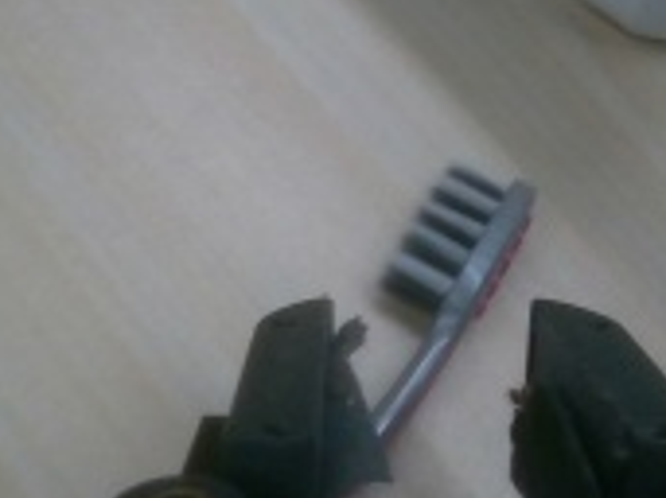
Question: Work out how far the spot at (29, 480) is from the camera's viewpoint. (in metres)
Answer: 0.134 m

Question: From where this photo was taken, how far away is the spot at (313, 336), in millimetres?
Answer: 95 mm

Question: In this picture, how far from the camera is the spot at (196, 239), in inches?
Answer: 6.0 in

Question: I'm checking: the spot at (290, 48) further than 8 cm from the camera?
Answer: yes

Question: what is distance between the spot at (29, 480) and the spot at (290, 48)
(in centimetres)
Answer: 9.2 cm

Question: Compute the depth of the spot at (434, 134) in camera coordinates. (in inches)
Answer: 6.4 in

